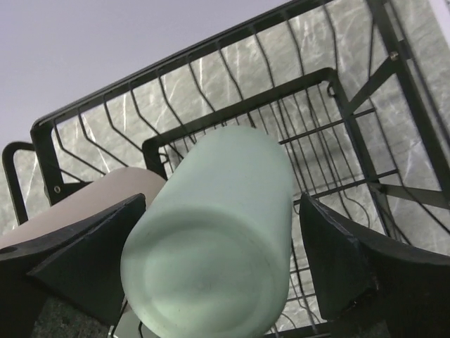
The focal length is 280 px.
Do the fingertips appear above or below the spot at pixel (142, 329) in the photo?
above
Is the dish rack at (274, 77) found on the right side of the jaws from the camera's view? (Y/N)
Y
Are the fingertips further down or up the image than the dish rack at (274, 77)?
down
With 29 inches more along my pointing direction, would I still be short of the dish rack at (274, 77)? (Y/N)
N
